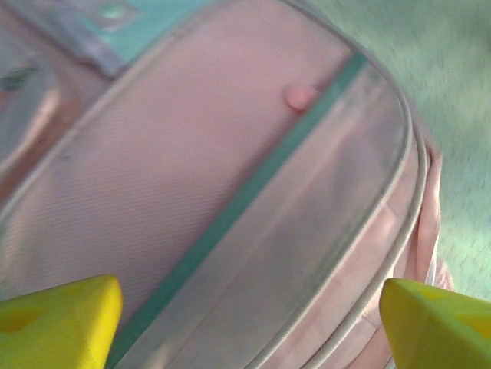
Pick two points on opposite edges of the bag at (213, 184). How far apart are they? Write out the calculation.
Actual size ≈ 24.7 cm
Opposite edges: (21, 184), (438, 184)
Size in pixels = 438 − 21 = 417 px
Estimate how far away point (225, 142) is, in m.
0.162
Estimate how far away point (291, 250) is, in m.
0.148
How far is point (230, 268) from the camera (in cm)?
14.4
